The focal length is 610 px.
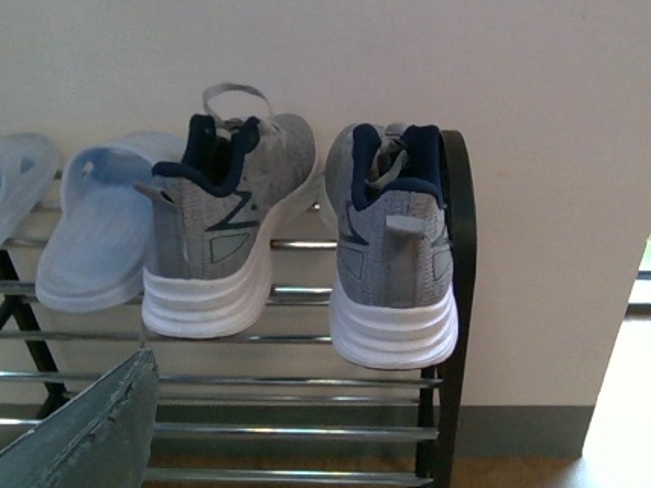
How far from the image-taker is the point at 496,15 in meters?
0.505

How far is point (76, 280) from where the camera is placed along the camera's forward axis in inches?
17.48

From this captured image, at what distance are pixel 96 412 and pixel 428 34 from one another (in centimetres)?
49.5

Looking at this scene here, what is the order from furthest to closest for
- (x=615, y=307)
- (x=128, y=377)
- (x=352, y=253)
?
1. (x=615, y=307)
2. (x=352, y=253)
3. (x=128, y=377)

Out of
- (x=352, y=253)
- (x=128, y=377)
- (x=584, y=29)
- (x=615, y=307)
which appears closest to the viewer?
(x=128, y=377)

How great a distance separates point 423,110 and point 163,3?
9.64 inches

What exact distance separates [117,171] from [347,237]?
0.230 meters

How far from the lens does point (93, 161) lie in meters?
0.506

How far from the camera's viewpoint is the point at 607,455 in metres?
0.870

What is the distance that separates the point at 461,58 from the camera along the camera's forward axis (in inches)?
20.75

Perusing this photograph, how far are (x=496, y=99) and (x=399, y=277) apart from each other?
0.873ft

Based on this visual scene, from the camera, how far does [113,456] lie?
85 millimetres

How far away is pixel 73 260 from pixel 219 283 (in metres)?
0.135

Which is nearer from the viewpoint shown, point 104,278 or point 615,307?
point 104,278

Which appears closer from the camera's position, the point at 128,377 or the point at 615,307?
the point at 128,377

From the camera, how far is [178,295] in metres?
0.389

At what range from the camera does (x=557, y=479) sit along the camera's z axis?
84.2 centimetres

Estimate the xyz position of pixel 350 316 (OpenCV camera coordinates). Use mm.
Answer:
(16, 46, 383)

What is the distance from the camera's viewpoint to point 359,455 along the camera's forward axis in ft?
2.930

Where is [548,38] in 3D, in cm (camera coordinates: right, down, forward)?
(19.4, -17.9, 51.3)

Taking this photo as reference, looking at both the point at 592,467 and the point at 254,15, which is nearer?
the point at 254,15

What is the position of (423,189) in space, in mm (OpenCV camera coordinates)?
(57, -32, 349)

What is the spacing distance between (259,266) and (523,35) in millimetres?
308
